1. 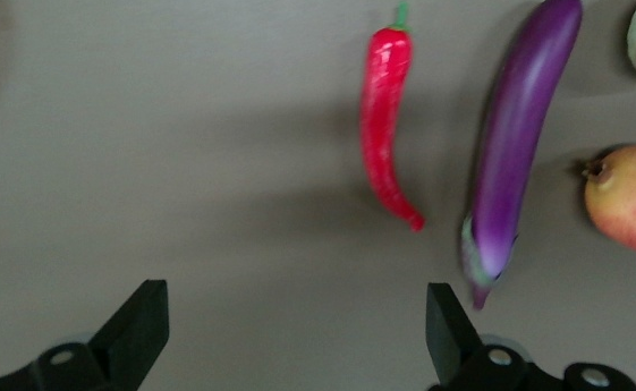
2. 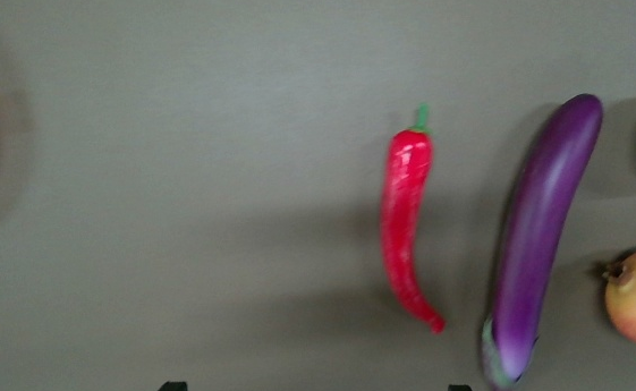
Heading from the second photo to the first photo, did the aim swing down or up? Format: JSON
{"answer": "down"}
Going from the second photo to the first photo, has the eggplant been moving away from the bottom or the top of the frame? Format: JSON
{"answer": "the bottom"}
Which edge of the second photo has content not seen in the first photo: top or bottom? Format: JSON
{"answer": "top"}
